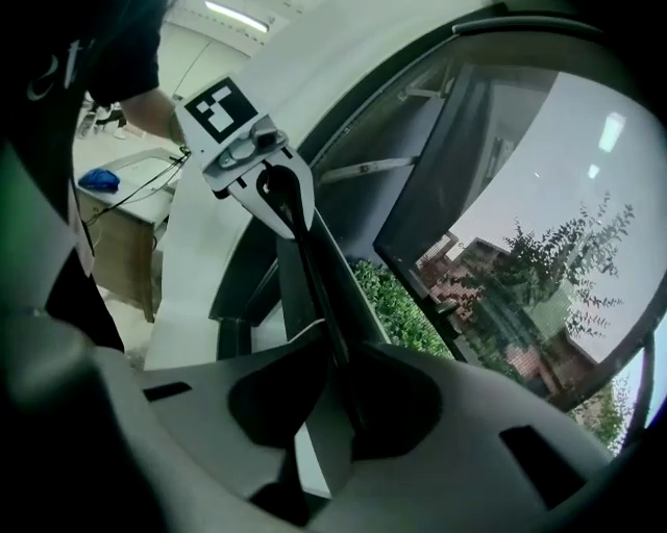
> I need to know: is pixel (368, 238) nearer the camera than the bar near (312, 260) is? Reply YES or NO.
NO
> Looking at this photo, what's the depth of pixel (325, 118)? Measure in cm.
29.8cm
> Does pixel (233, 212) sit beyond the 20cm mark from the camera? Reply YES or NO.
YES
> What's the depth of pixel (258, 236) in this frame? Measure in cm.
46.8cm
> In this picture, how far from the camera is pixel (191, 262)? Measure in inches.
18.1in
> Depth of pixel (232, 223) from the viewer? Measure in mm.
429mm
